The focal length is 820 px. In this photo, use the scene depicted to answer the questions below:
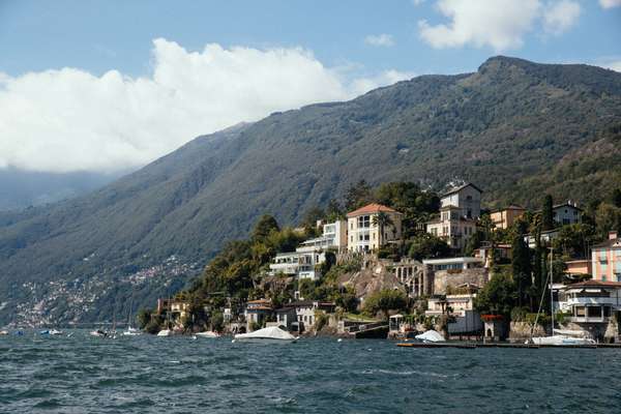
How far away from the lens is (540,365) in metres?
65.0

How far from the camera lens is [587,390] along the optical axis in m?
49.9

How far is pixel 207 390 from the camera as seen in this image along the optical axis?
50.7m

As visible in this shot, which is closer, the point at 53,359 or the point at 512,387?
the point at 512,387

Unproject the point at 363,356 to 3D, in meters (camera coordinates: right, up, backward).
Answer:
(4.91, -13.77, -75.69)

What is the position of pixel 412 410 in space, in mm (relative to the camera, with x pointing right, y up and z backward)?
(5373, -10718, -43312)

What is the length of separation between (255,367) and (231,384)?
466 inches

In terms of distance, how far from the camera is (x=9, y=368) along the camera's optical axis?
65.2 metres

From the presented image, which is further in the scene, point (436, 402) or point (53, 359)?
point (53, 359)

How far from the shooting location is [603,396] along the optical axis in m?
47.4

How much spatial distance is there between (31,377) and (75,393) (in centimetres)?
1073

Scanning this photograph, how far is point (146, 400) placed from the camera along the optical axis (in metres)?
46.4

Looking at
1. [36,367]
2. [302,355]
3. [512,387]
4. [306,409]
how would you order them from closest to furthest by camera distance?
[306,409], [512,387], [36,367], [302,355]

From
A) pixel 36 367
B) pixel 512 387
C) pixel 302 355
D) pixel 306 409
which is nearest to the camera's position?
pixel 306 409

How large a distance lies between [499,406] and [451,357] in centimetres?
2900

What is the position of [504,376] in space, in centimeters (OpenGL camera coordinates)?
(1361, -1187, -5766)

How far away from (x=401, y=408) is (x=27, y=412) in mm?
19528

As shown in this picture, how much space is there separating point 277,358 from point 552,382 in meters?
28.5

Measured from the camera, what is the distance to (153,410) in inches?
1695

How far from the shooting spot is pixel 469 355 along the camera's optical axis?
75.8 meters

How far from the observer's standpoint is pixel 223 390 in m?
50.7

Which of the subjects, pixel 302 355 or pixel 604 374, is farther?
pixel 302 355

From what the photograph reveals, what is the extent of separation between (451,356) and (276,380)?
23888 mm
